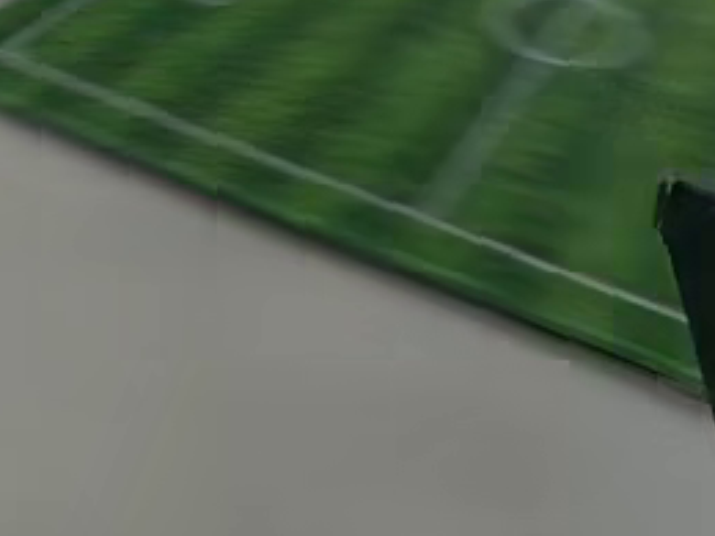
> How far from the camera would you say pixel [460, 78] is?
(1) 12 cm (2) 24 cm (3) 49 cm (4) 98 cm
2
> which one is more distant pixel [37, 37] or pixel [405, 259]
(1) pixel [405, 259] (2) pixel [37, 37]
2
> Quick check: how far is pixel [567, 155] from pixel [323, 292]?
(1) 3 cm (2) 6 cm
2
> Please compute the straight-line distance between pixel [460, 78] and pixel [405, 259].
(1) 6 cm (2) 1 cm (3) 3 cm
1
> Out of pixel [323, 292] and pixel [567, 155], which is closer in?
(1) pixel [323, 292] (2) pixel [567, 155]
1
> From where this photo was taken, how far away is pixel [653, 6]?
(1) 13 cm (2) 6 cm (3) 59 cm (4) 28 cm
4
> What's the distance from my viewpoint to pixel [413, 298]?
(1) 19 cm (2) 10 cm (3) 38 cm
1
